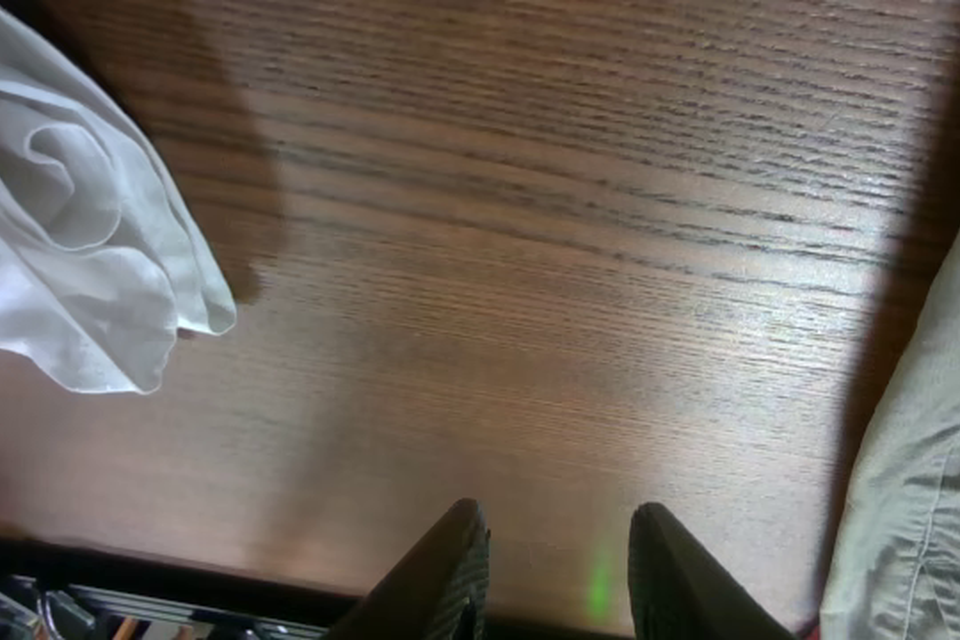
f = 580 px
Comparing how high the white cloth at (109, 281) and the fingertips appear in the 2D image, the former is higher.
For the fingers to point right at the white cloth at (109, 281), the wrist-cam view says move up.
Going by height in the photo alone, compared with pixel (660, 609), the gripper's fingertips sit higher.
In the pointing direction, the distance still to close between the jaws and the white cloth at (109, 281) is 7.1 cm.
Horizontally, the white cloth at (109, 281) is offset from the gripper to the left.
